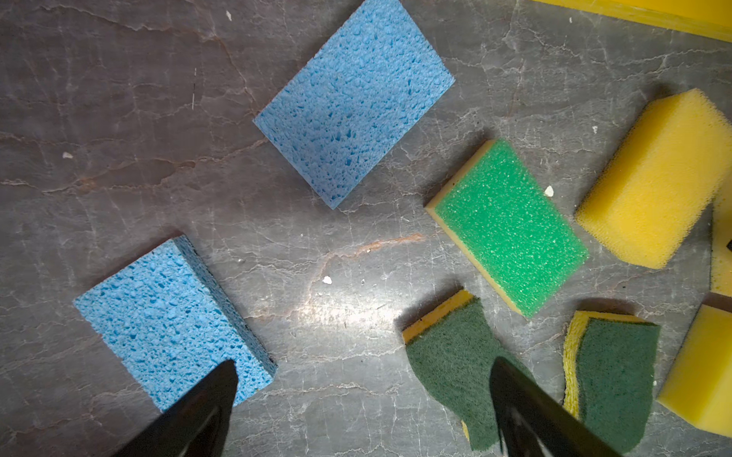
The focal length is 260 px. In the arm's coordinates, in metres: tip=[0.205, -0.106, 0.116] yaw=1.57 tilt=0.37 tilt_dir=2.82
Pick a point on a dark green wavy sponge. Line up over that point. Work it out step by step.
Dark green wavy sponge: at (455, 376)
Going straight down, the gripper lands at: (346, 279)
Error right in the picture ~ 0.081 m
Error up in the picture ~ -0.068 m
Picture right, in the arm's axes = (cos(yaw), sin(yaw)) = (cos(1.57), sin(1.57)) = (0.001, 1.000)
Picture up, in the arm's axes = (-sin(yaw), cos(yaw)) = (-1.000, 0.001)
Move = error right * picture right + error up * picture up = 0.081 * (0.001, 1.000) + (-0.068) * (-1.000, 0.001) = (0.068, 0.081) m
Goal = tip + move = (0.205, -0.106) + (0.068, 0.081) = (0.273, -0.025) m
Distance to move = sqrt(0.068**2 + 0.081**2) = 0.106 m
Lined up already (within 0.02 m)? 0.106 >= 0.02, so no
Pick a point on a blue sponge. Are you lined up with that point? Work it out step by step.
Blue sponge: at (170, 320)
Going straight down, the gripper lands at: (346, 279)
Error right in the picture ~ -0.121 m
Error up in the picture ~ -0.017 m
Picture right, in the arm's axes = (cos(yaw), sin(yaw)) = (cos(1.57), sin(1.57)) = (0.001, 1.000)
Picture up, in the arm's axes = (-sin(yaw), cos(yaw)) = (-1.000, 0.001)
Move = error right * picture right + error up * picture up = -0.121 * (0.001, 1.000) + (-0.017) * (-1.000, 0.001) = (0.017, -0.121) m
Goal = tip + move = (0.205, -0.106) + (0.017, -0.121) = (0.222, -0.227) m
Distance to move = sqrt(0.017**2 + (-0.121)**2) = 0.122 m
Lined up (within 0.02 m)? 0.122 >= 0.02, so no
